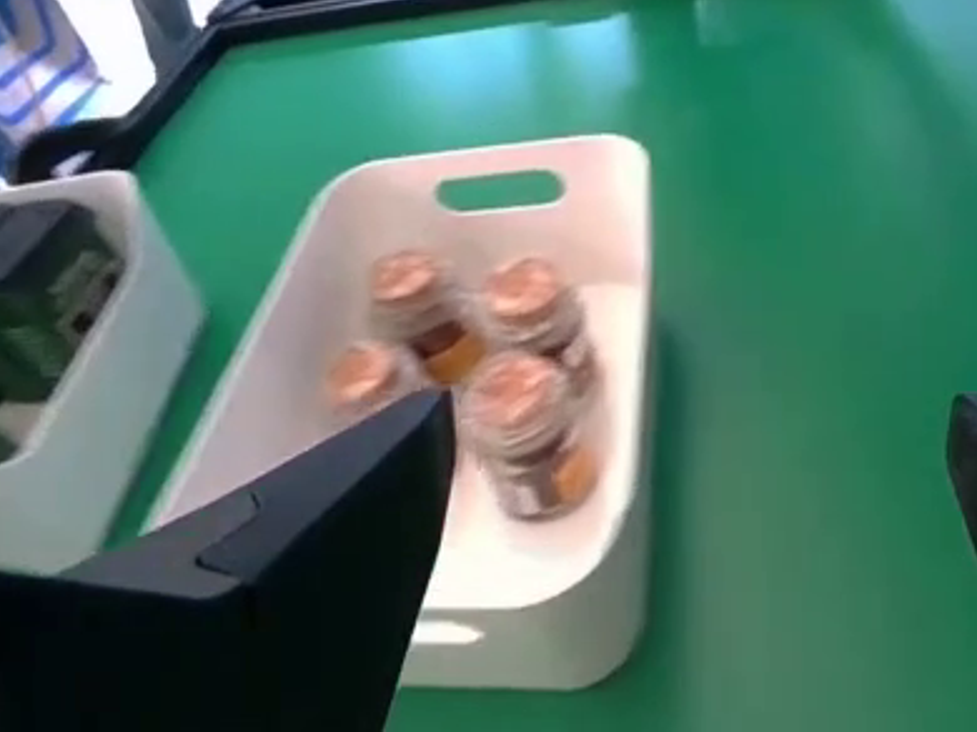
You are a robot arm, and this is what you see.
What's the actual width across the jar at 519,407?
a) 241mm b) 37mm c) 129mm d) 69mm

b

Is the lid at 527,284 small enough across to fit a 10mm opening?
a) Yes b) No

b

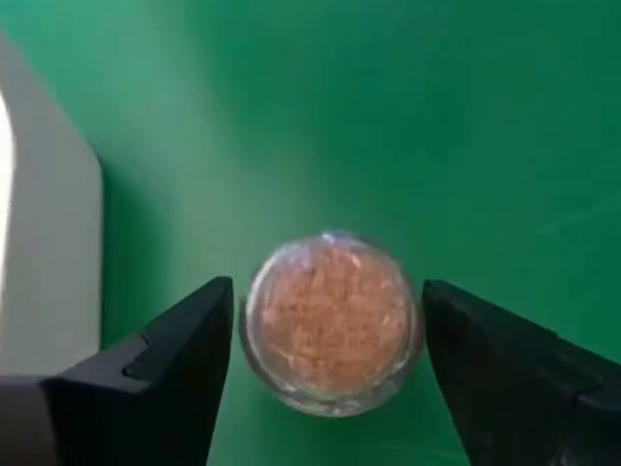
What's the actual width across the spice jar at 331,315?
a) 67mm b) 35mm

b

